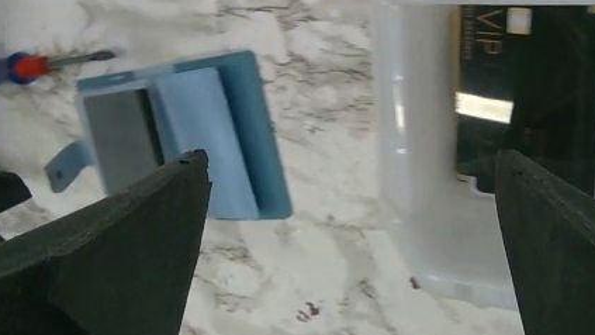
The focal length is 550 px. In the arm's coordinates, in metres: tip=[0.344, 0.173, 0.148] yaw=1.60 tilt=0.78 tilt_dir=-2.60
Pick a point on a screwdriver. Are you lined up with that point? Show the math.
Screwdriver: pixel (21, 68)
Going straight down, the gripper lands at: (471, 83)
Error right in the picture ~ -0.320 m
Error up in the picture ~ -0.011 m (measured parallel to the ground, though from here the point appears above the landing spot)
Picture right, in the arm's axes = (cos(yaw), sin(yaw)) = (cos(1.60), sin(1.60)) = (-0.029, 1.000)
Picture up, in the arm's axes = (-sin(yaw), cos(yaw)) = (-1.000, -0.029)
Move = error right * picture right + error up * picture up = -0.320 * (-0.029, 1.000) + (-0.011) * (-1.000, -0.029) = (0.020, -0.320) m
Goal = tip + move = (0.344, 0.173) + (0.020, -0.320) = (0.364, -0.147) m
Distance to move = sqrt(0.020**2 + (-0.320)**2) = 0.321 m
Lined up (within 0.02 m)? 0.321 >= 0.02, so no
